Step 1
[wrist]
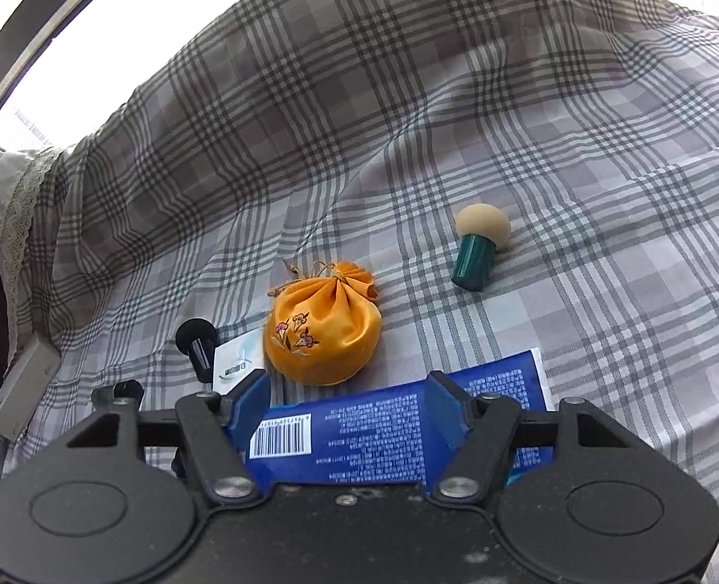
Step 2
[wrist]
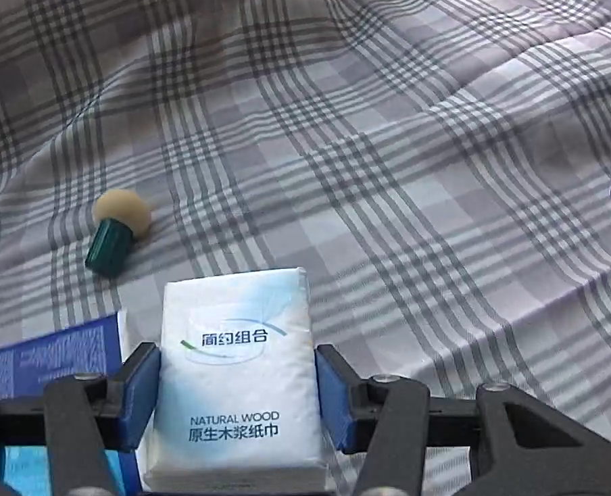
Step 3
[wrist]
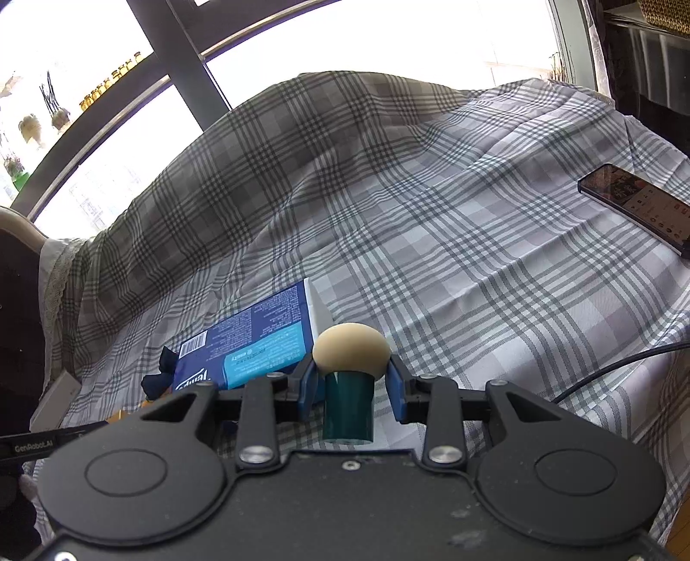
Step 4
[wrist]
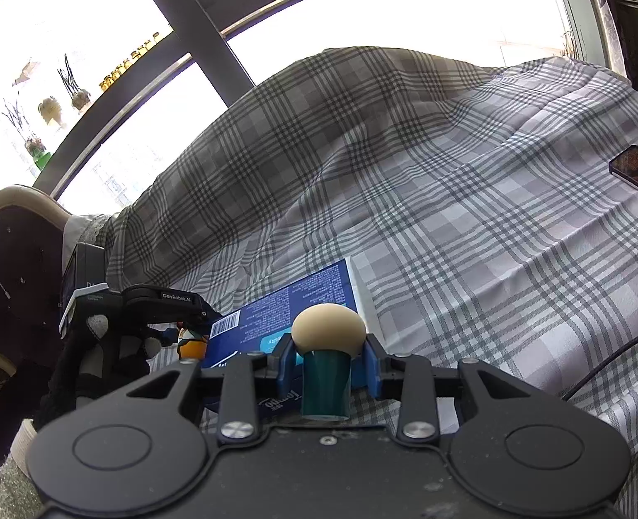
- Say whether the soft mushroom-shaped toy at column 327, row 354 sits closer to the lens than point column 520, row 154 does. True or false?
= True.
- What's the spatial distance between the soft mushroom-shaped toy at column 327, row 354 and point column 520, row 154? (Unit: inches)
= 13.4
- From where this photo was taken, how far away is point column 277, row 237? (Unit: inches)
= 18.7
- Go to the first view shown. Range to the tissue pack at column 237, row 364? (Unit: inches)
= 10.6
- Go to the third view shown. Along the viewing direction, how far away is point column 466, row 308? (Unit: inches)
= 10.2
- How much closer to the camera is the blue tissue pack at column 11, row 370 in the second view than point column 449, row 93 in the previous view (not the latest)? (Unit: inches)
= 14.0
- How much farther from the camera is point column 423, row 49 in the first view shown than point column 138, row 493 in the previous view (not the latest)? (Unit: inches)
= 10.8
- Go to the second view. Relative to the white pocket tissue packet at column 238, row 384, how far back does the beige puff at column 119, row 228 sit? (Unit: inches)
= 7.3
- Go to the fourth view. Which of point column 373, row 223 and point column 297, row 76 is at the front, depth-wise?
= point column 373, row 223
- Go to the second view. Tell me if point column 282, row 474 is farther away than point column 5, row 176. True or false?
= False.
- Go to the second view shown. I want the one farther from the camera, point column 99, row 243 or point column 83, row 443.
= point column 99, row 243
